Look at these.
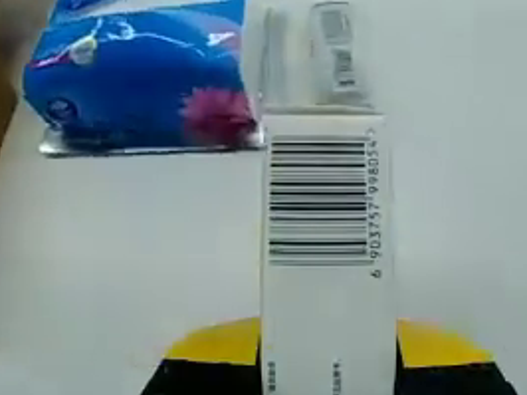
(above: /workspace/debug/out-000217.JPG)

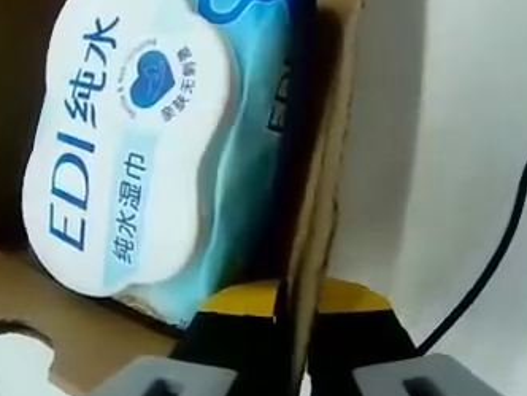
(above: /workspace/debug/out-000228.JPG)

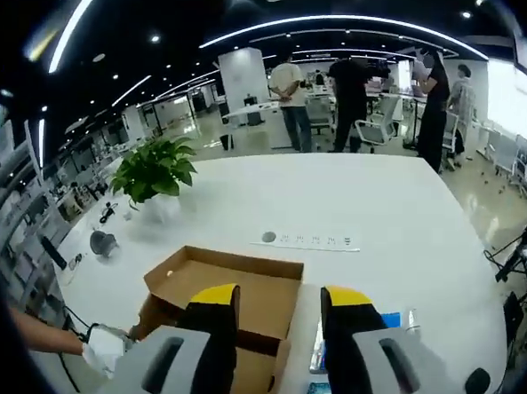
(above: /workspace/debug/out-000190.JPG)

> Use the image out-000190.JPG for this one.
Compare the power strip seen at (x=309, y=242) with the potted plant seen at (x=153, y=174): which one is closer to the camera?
The power strip.
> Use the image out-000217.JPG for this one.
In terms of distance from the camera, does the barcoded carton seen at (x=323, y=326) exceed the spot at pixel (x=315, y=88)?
No.
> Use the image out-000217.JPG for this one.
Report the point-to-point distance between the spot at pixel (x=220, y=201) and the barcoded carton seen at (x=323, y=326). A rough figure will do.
Roughly 6 inches.
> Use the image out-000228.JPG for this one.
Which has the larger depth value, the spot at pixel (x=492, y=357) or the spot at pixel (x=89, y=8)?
The spot at pixel (x=492, y=357).
